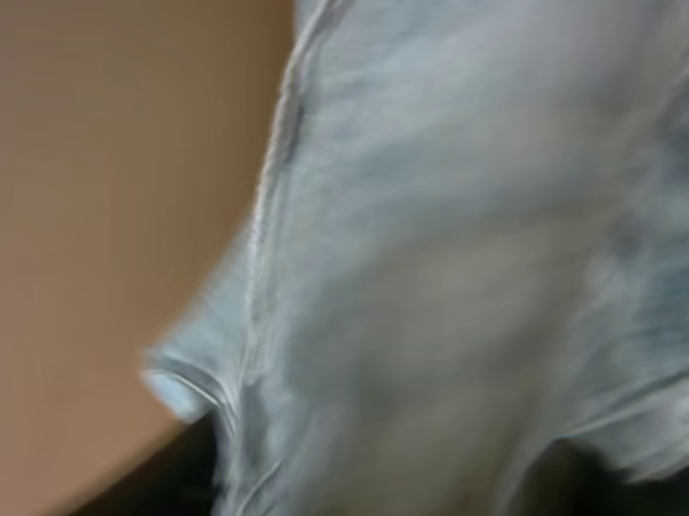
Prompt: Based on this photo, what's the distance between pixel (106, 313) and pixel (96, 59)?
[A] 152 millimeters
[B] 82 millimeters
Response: [A] 152 millimeters

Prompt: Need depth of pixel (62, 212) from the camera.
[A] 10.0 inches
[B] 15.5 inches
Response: [A] 10.0 inches

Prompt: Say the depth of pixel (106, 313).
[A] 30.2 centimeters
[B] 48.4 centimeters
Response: [A] 30.2 centimeters

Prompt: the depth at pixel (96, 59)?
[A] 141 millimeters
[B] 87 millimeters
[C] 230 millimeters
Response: [C] 230 millimeters

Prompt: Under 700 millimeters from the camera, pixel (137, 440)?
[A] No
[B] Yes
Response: [B] Yes

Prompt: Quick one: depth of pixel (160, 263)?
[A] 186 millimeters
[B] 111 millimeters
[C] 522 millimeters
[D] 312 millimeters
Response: [D] 312 millimeters

